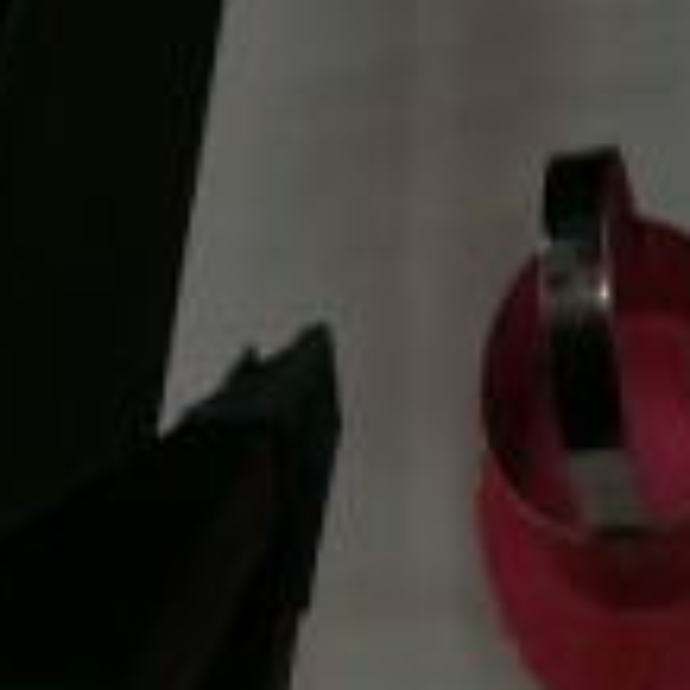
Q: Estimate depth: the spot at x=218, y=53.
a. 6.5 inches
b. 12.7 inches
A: b
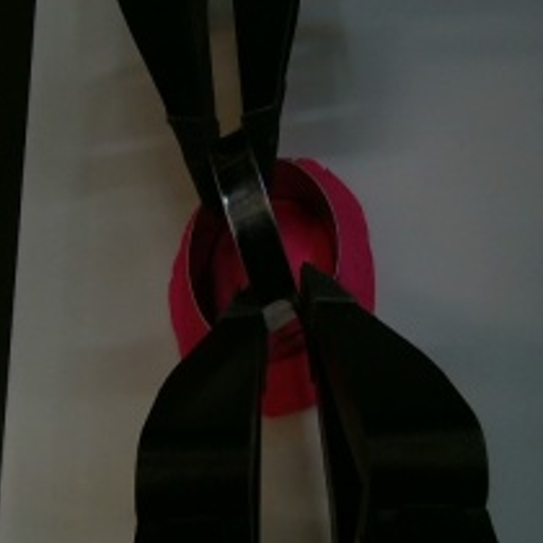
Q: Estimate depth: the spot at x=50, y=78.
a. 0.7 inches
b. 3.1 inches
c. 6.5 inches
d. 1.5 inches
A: c
